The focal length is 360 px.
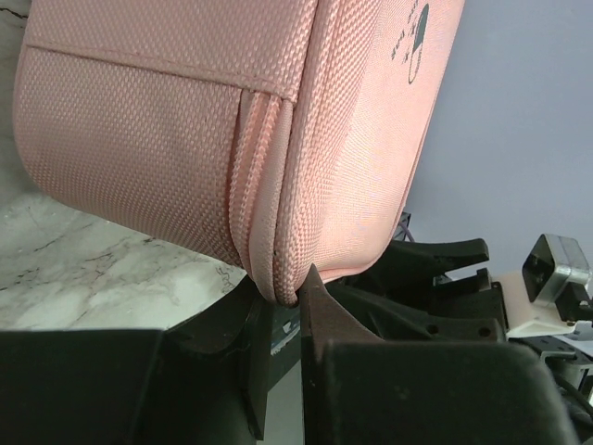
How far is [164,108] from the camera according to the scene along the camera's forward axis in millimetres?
89

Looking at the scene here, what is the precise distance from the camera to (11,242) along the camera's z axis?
142 millimetres

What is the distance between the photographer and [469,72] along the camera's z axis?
0.715m

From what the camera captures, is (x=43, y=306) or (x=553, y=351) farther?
(x=553, y=351)

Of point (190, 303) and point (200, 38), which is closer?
point (200, 38)

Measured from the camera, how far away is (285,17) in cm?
7.8

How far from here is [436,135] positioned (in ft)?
2.512

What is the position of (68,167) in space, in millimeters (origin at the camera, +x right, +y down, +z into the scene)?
(-68, -18, 106)

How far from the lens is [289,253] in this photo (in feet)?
0.301

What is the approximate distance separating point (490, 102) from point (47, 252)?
77.9cm

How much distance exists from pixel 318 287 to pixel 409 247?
8.86 inches

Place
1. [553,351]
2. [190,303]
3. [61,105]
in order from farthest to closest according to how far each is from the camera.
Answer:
[553,351] → [190,303] → [61,105]

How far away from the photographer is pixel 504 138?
2.326ft

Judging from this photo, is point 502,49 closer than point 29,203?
No

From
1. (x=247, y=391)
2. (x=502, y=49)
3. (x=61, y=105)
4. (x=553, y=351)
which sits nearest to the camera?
(x=247, y=391)

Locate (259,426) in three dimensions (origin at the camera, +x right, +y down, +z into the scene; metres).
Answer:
(-0.011, 0.056, 0.102)

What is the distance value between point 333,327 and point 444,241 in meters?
0.793

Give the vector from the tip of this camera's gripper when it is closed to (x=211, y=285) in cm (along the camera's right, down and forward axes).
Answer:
(-5.8, 2.4, 11.7)

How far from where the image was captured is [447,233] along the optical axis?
0.801 meters

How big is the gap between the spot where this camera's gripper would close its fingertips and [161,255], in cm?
9.9

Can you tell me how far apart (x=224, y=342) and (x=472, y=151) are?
78.8cm

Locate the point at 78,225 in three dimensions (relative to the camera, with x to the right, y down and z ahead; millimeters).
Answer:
(-100, -1, 164)

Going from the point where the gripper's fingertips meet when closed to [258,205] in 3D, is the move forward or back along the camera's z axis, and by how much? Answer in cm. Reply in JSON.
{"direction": "back", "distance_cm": 6.2}

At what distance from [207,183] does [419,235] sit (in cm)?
80.2

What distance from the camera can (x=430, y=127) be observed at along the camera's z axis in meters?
0.768

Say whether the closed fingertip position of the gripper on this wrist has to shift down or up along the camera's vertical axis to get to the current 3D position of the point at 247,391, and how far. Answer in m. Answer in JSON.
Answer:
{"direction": "down", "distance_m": 0.017}

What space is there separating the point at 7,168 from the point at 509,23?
81.8 cm
